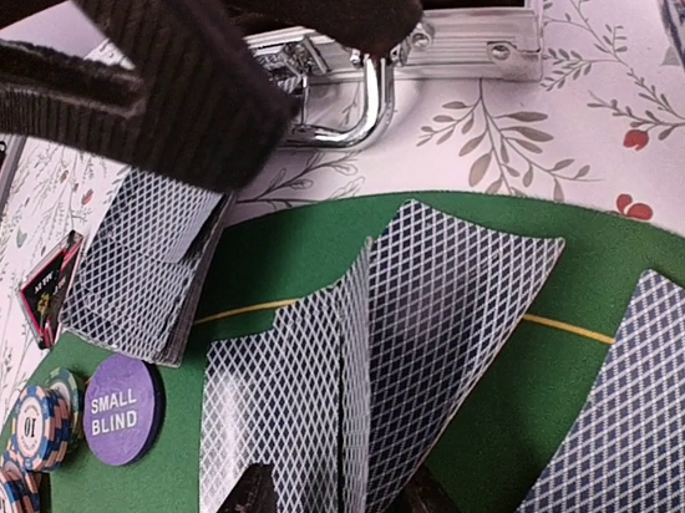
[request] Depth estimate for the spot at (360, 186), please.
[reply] It's 14.8 cm away.
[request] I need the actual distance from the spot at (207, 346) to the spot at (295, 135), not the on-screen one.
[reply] Straight line: 8.6 cm.
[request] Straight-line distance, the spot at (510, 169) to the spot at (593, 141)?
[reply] About 3.2 cm apart.
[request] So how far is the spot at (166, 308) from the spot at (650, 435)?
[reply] Straight line: 14.4 cm.
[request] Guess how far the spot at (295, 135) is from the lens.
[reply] Approximately 16.0 cm.
